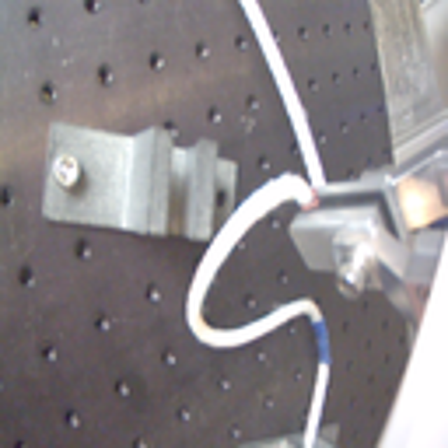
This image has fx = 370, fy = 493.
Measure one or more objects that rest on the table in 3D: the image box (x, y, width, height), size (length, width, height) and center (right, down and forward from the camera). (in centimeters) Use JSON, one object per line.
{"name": "gray metal bracket", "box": [42, 122, 196, 120], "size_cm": [8.5, 2.9, 2.8], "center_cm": [-2.5, -1.1, 14.2]}

